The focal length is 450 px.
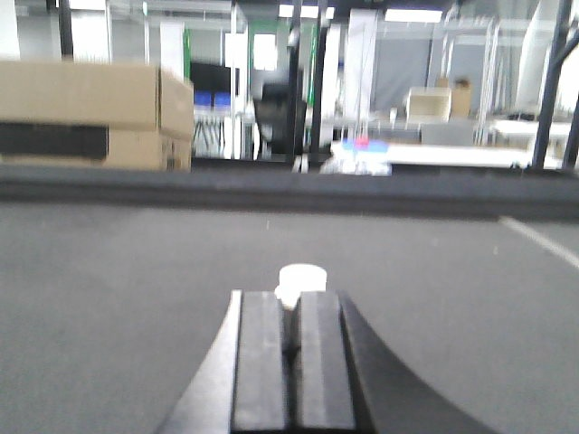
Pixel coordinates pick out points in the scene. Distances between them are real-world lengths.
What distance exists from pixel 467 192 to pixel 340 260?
1.271 feet

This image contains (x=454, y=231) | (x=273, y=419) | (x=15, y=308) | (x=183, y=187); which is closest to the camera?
(x=273, y=419)

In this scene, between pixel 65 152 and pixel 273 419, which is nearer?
pixel 273 419

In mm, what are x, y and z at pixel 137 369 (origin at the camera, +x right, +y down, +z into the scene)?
(-138, 153, 411)

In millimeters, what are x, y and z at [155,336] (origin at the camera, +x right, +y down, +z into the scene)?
(-138, 139, 463)

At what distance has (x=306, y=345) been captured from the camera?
0.300 feet

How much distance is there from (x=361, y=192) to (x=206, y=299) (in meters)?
0.471

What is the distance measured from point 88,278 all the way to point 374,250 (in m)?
0.424

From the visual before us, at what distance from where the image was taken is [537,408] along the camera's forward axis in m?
0.371

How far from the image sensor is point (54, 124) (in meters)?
0.921

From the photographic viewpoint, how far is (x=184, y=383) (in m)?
0.394

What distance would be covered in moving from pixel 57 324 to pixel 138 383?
0.491 feet

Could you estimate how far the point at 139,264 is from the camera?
64.3 centimetres

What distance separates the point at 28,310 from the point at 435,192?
28.97 inches

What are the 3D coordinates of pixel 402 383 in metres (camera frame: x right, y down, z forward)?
(0.020, 0.032, 0.079)

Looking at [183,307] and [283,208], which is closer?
[183,307]

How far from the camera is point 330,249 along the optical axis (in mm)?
727

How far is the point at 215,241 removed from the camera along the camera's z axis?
2.435ft

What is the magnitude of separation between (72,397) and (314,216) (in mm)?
583

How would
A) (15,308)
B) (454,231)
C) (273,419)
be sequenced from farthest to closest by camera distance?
(454,231) > (15,308) > (273,419)

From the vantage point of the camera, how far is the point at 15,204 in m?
0.897

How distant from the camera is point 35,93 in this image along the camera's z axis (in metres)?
0.909

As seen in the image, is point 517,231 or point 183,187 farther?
point 183,187
